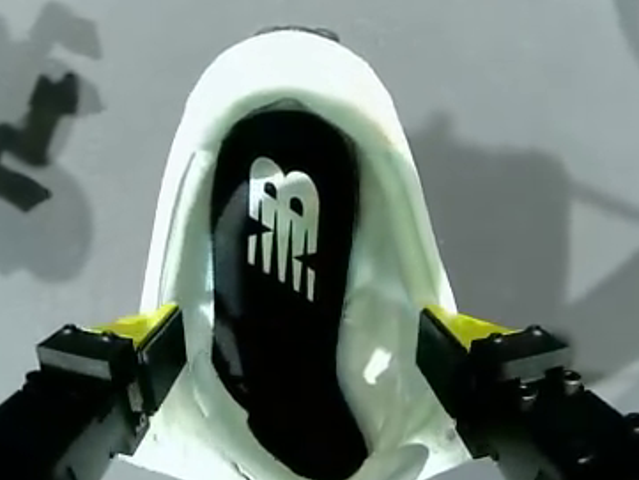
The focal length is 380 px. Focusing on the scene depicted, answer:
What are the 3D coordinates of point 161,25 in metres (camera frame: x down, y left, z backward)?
(-0.119, 0.092, -0.176)

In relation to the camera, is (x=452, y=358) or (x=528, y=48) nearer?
(x=452, y=358)

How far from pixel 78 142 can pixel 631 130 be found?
37.4cm

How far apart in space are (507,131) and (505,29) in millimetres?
66

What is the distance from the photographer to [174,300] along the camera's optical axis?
4.39 inches

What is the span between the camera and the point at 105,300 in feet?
0.650

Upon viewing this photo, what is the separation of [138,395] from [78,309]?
0.553 ft

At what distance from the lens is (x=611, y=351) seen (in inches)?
8.69

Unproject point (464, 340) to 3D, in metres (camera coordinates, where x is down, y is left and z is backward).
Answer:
(0.024, -0.033, -0.079)

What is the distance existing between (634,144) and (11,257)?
17.69 inches

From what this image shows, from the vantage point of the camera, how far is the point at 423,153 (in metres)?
0.193

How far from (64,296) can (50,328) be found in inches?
1.22

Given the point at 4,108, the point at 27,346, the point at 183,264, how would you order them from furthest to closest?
the point at 27,346
the point at 4,108
the point at 183,264

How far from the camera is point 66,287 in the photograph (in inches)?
7.73

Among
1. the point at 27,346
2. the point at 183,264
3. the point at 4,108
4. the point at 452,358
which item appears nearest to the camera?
the point at 452,358

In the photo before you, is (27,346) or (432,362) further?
(27,346)

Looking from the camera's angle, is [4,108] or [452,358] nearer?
[452,358]

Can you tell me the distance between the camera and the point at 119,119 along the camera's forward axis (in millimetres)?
183

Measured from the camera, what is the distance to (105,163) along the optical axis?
18.6 cm

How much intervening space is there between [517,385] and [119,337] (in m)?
0.083

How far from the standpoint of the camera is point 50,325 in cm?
20.0

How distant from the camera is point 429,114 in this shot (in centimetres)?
19.0

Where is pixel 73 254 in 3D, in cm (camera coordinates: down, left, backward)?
(1.5, 14.9, -19.3)
